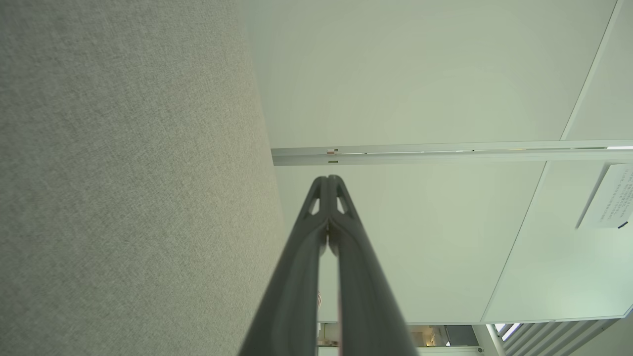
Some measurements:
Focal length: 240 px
**Question:** How much farther away does pixel <421, 204> sit than pixel <115, 225>?
**Answer:** ~78.1 centimetres

**Question:** Give the depth of pixel <207, 123> relative to the camera.
**Answer:** ~25.5 centimetres

**Question:** Work out how far pixel <564, 212> is from pixel <427, 241>.
**Answer:** ~53.2 centimetres

